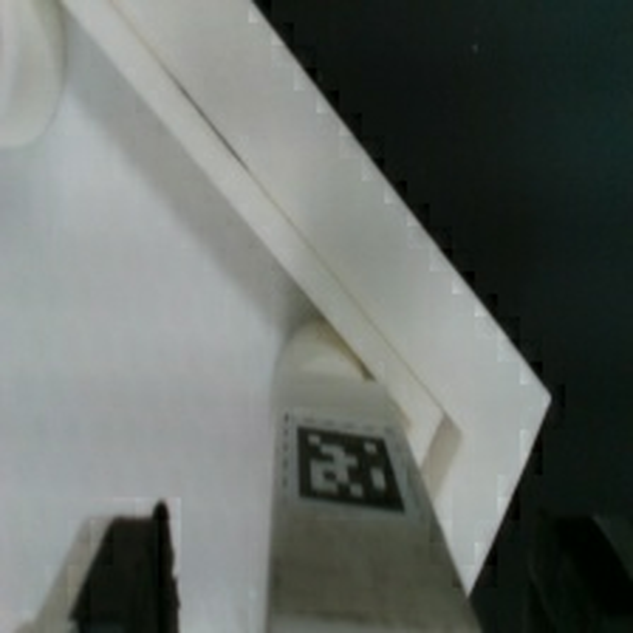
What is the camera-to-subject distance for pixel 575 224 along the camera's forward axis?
0.523ft

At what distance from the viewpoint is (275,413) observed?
141 millimetres

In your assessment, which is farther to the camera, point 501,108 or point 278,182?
point 501,108

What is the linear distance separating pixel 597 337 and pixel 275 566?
0.148 metres

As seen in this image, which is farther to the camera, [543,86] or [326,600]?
[543,86]

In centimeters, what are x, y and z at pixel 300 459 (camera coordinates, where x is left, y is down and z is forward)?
(0.4, 1.7, 9.0)

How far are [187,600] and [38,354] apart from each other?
2.65 inches

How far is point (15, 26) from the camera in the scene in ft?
0.356

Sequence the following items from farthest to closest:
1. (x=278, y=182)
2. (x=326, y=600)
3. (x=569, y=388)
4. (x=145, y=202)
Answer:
(x=569, y=388), (x=145, y=202), (x=278, y=182), (x=326, y=600)

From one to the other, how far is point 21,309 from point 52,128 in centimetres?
3.4

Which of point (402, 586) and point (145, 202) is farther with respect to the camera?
point (145, 202)

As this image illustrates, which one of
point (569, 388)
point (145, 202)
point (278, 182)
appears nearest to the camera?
point (278, 182)

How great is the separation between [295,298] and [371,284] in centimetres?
3.3

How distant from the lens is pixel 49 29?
12.2cm

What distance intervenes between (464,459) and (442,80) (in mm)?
70

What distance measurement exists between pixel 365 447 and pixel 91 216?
9.7cm

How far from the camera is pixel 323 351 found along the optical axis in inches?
5.19

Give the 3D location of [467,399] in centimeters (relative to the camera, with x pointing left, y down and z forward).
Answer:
(-4.3, 1.5, 13.1)

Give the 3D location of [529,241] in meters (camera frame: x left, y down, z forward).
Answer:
(-0.074, -0.014, 0.158)

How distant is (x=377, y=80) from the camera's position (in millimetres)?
146

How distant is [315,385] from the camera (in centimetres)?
11.8

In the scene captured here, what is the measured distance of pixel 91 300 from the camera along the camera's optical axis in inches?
5.61

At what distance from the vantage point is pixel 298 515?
77 millimetres
